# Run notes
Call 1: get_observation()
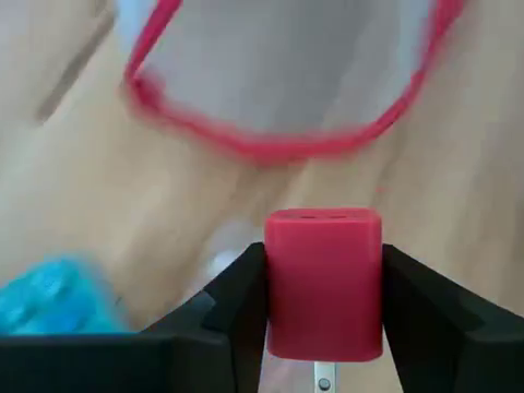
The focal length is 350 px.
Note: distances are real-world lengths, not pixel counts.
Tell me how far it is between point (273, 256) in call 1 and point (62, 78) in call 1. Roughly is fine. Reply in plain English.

That's roughly 25 cm.

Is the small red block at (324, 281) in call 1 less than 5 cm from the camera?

No

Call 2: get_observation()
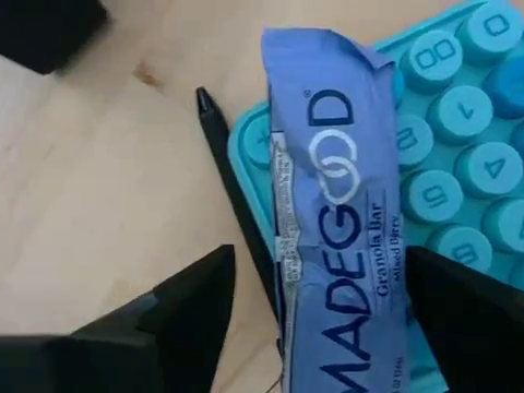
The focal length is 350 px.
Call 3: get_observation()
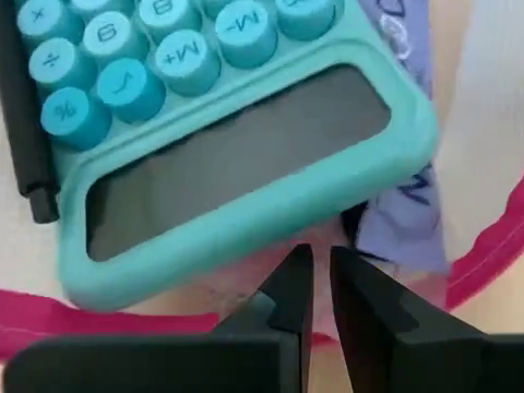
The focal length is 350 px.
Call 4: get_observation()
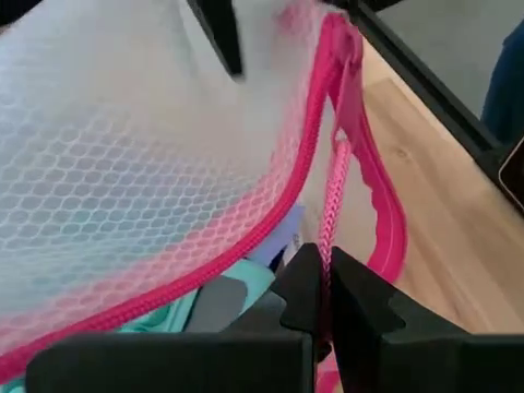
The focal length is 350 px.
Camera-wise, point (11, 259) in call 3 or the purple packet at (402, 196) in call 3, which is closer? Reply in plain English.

The closer one is the purple packet at (402, 196) in call 3.

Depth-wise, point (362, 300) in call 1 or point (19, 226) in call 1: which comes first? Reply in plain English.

Point (362, 300) in call 1, it seems.

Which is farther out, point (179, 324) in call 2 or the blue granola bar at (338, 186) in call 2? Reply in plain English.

The blue granola bar at (338, 186) in call 2, by depth.

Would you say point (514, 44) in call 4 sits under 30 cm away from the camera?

No

